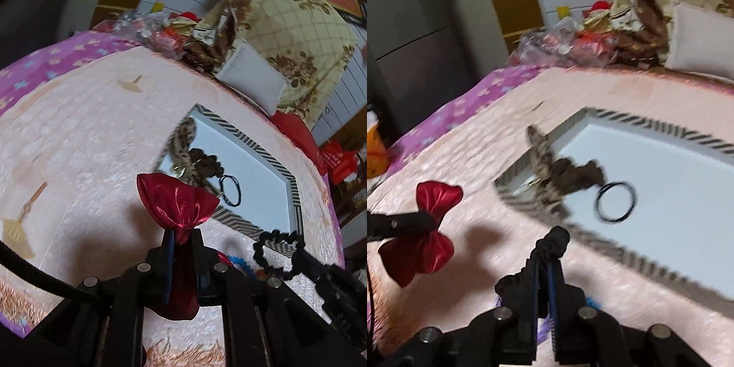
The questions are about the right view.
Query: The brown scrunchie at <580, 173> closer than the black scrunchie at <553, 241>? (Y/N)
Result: N
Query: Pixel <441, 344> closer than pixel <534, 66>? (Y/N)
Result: Y
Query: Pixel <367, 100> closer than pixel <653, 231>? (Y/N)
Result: N
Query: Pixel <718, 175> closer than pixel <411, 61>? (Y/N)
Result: Y
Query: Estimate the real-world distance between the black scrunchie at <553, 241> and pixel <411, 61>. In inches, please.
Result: 54.3 in
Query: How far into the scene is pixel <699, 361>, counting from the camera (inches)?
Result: 1.8 in
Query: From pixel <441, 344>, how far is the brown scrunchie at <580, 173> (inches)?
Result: 10.1 in
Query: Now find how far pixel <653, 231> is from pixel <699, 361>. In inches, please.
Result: 7.9 in
